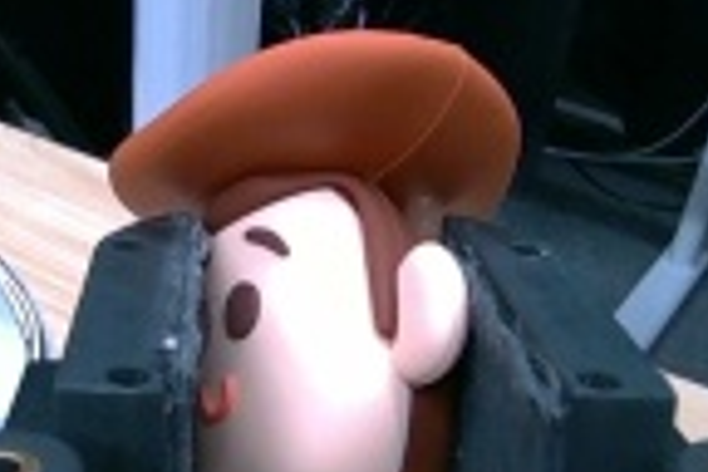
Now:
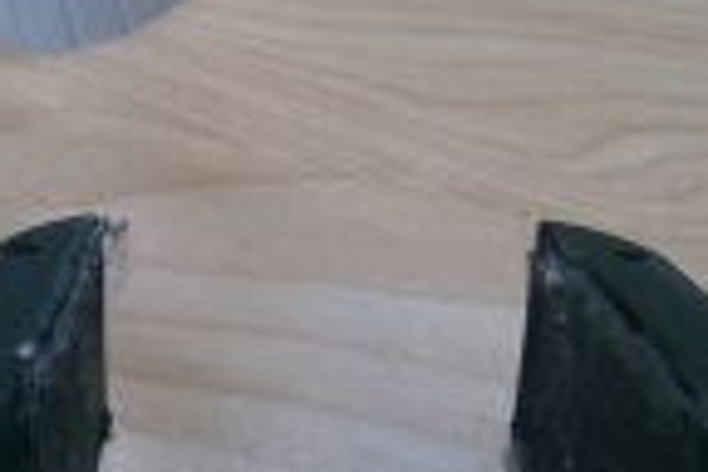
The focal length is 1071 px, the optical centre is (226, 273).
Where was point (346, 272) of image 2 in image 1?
out of view
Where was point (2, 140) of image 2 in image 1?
out of view
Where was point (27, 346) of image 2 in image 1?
on the gripper
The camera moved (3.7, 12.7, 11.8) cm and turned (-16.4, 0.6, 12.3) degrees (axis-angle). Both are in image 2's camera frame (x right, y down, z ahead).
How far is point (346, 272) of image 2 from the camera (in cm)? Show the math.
In image 1: out of view, so can't triangulate
Depth by eye ≈ 16.7 cm
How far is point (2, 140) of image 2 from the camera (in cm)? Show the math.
In image 1: out of view, so can't triangulate
Depth by eye ≈ 19.4 cm
